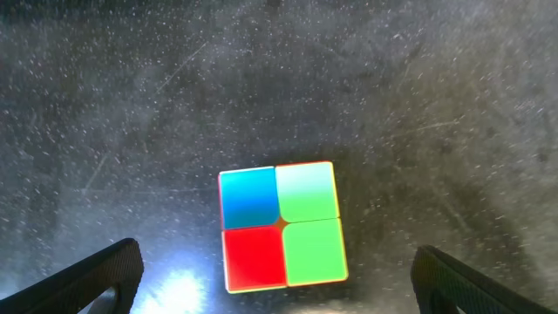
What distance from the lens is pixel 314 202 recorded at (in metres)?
0.121

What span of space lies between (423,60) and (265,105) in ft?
0.353

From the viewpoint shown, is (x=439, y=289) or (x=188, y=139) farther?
(x=188, y=139)

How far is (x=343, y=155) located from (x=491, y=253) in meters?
0.100

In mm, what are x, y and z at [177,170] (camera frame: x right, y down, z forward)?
(-62, 7, 176)

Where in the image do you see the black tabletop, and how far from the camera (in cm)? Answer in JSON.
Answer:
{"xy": [131, 86], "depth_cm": 18.7}

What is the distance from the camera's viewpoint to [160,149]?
7.04 inches

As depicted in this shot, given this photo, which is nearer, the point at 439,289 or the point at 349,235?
the point at 439,289

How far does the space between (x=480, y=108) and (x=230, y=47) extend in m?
0.166

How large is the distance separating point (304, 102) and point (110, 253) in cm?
13.6

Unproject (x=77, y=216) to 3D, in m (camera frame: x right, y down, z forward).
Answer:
(-0.121, 0.034, 0.171)

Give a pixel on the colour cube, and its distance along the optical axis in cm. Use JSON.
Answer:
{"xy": [281, 225], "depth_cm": 11.9}

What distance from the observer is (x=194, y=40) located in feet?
0.631

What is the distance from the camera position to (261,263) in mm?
116

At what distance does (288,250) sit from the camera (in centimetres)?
11.7

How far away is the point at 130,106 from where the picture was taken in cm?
18.5

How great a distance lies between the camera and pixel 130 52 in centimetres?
19.2

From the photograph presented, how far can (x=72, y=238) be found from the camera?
0.169 metres
